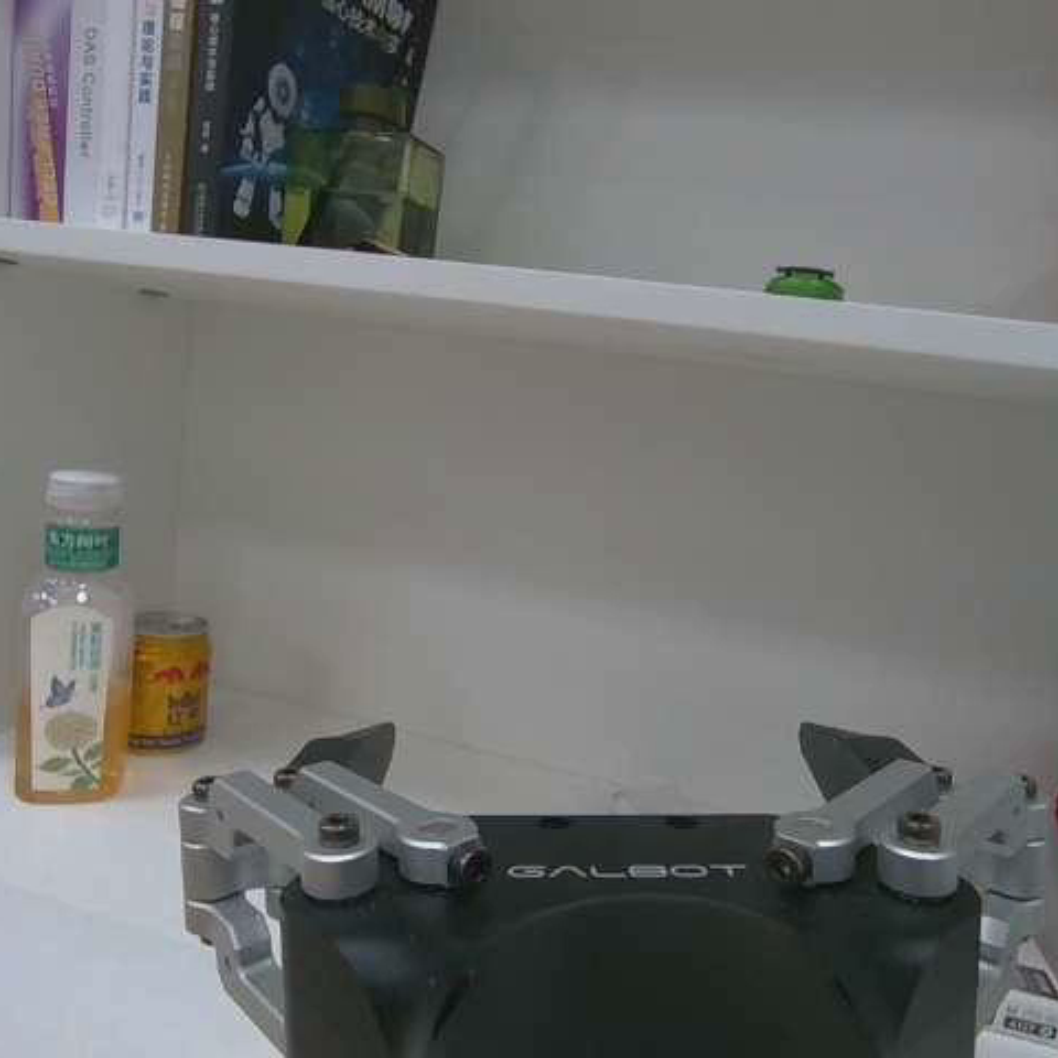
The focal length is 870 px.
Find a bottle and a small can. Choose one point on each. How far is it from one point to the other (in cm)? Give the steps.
Bottle: pixel (78, 611), depth ≈ 51.2 cm
Small can: pixel (166, 710), depth ≈ 60.4 cm
Gap in the image plane ≈ 7.8 cm
Depth gap = 60.4 - 51.2 = 9.2 cm
Total distance = √(gap in the image plane² + depth gap²) = √(7.8² + 9.2²) = 12.1 cm
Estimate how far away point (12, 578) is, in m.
0.595
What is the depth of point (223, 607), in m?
0.748
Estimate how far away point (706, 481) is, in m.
0.626
